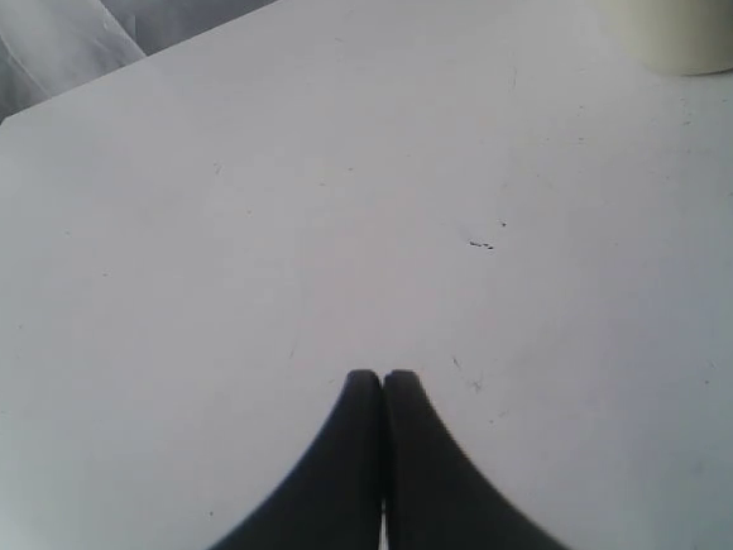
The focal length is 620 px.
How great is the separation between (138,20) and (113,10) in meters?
0.033

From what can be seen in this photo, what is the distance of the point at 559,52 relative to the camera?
40.5 cm

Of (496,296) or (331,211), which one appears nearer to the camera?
(496,296)

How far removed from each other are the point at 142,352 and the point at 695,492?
0.303 m

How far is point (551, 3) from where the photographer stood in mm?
446

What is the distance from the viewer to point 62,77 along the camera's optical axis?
35.05 inches

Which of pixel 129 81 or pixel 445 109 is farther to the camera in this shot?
pixel 129 81

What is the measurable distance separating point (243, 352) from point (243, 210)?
0.428 ft

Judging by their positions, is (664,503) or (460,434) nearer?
(664,503)

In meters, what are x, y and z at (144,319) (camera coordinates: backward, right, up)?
(-0.405, -0.143, -0.028)

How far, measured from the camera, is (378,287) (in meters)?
0.336

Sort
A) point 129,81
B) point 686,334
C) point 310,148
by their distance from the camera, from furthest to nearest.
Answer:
point 129,81 → point 310,148 → point 686,334

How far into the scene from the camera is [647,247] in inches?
11.13

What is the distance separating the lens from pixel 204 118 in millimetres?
567

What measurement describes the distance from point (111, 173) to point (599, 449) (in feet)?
1.609

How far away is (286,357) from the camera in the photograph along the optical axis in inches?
13.05

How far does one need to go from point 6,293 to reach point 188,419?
0.268m

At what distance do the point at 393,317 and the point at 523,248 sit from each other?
0.075 m

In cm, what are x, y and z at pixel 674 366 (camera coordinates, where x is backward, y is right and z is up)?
(-24.3, 11.9, -3.5)

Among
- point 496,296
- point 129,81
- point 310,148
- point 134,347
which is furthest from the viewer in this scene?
point 129,81

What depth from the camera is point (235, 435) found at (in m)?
0.311

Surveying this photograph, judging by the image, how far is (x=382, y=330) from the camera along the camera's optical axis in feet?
1.035

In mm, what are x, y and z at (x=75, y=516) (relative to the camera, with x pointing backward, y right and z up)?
(-320, -145, -120)
